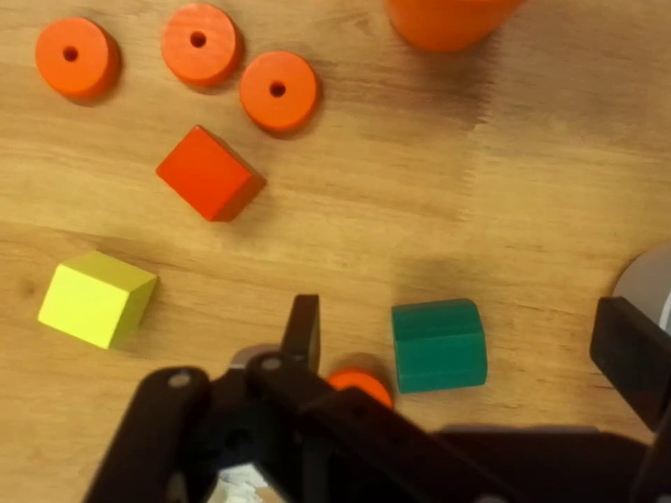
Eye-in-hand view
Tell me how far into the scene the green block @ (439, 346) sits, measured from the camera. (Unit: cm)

about 21.4 centimeters

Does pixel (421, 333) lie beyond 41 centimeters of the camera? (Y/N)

N

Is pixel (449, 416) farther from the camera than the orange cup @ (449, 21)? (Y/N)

Y

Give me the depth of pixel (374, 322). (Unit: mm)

about 252 millimeters

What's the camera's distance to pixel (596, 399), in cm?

about 24.8 centimeters

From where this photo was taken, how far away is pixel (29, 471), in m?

about 0.267 meters

